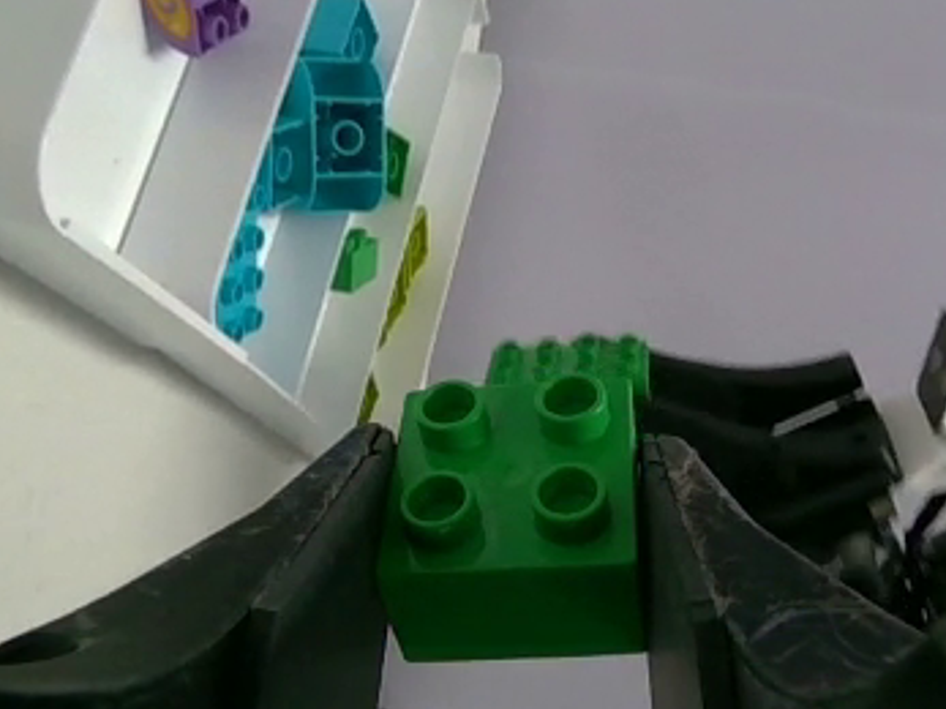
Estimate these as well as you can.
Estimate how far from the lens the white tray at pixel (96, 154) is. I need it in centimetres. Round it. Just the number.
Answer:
34
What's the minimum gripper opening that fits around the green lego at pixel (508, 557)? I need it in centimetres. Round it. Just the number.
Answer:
3
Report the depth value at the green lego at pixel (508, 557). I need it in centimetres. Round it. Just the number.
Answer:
12
